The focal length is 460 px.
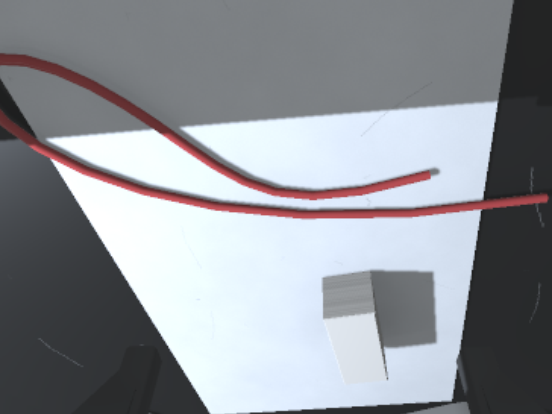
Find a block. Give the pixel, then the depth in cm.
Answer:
(354, 328), 26.4 cm

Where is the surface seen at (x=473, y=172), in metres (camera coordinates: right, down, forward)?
(0.102, -0.017, 0.232)

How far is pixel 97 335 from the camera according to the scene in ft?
1.130

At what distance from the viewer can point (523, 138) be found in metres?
0.220

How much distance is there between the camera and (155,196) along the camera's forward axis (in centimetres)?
24.9

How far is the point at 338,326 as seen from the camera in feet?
0.865

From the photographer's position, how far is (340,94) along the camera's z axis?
0.695 feet

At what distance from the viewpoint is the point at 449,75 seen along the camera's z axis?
202mm

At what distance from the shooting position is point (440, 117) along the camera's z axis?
0.215 m

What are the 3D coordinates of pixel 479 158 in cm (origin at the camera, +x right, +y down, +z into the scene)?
(10.2, -2.4, 22.7)

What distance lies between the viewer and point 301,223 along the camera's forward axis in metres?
0.261
